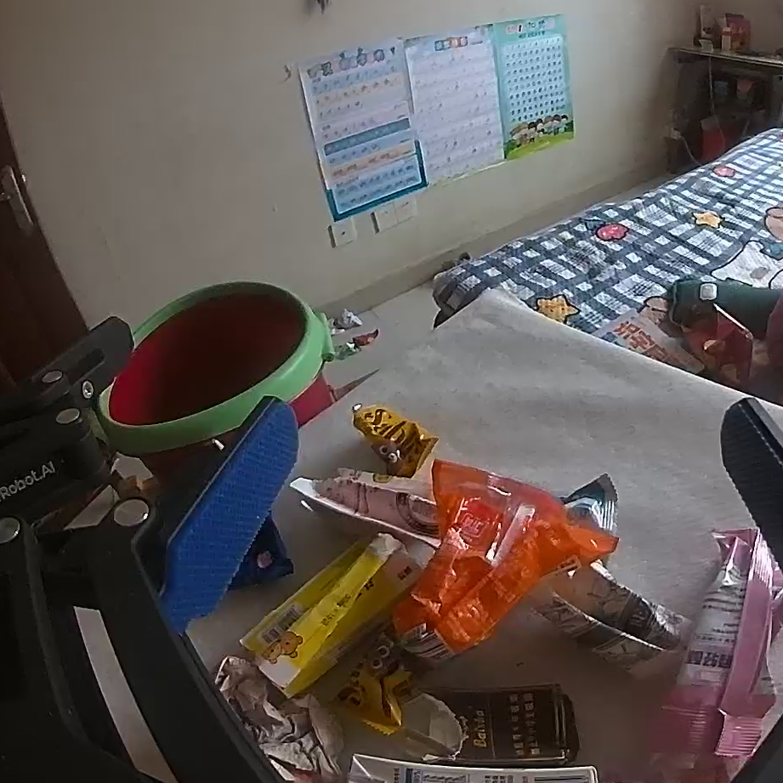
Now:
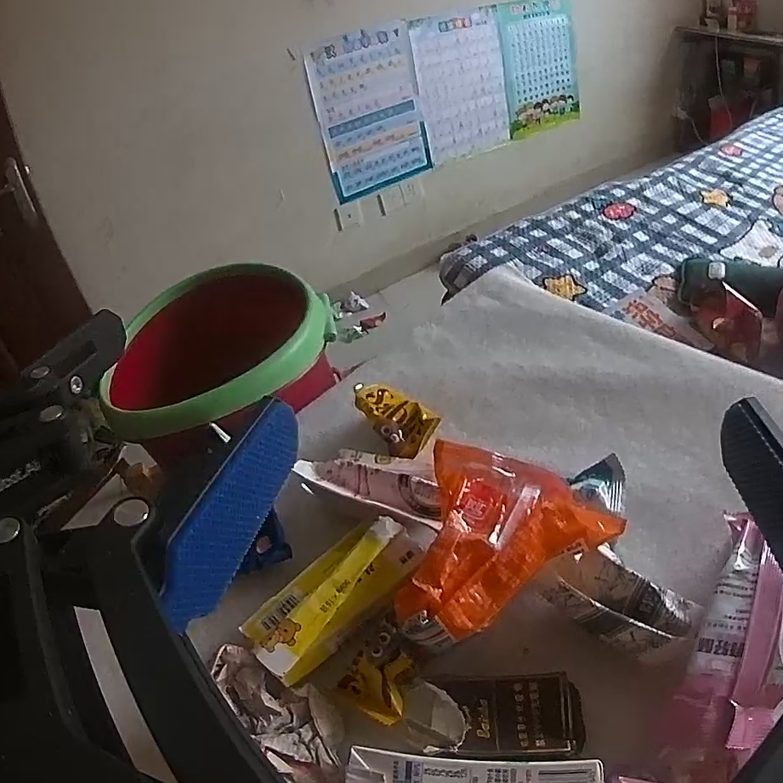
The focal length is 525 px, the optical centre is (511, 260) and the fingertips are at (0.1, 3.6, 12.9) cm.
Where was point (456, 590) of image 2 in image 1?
[454, 605]
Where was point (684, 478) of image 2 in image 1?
[673, 498]
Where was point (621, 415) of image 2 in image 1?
[612, 436]
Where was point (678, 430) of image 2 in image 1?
[667, 452]
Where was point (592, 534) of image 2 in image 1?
[586, 551]
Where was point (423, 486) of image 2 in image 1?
[421, 505]
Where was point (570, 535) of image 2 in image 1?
[563, 552]
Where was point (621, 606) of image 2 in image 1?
[613, 620]
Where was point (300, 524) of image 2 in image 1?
[300, 540]
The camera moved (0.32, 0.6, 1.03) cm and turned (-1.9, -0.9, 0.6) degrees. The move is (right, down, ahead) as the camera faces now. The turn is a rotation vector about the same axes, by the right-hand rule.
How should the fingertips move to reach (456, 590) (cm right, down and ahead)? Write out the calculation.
Match in image 1: (454, 605)
Lens distortion: too large to triangulate
Depth ≈ 21.4 cm
Right of the camera ≈ -2.6 cm
Down from the camera ≈ 15.8 cm
From the fingertips = (right, down, depth) − fingertips = (-2.6, 15.8, 21.4) − (0.1, 3.6, 12.9) = (-2.7, 12.2, 8.5) cm
If I closed now, would that point be between the fingertips? no
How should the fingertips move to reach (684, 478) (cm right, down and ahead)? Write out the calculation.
Match in image 1: (673, 498)
Lens distortion: too large to triangulate
Depth ≈ 31.3 cm
Right of the camera ≈ 11.5 cm
Down from the camera ≈ 14.5 cm
From the fingertips = (right, down, depth) − fingertips = (11.5, 14.5, 31.3) − (0.1, 3.6, 12.9) = (11.4, 10.9, 18.4) cm
If I closed now, would that point be between the fingertips? no
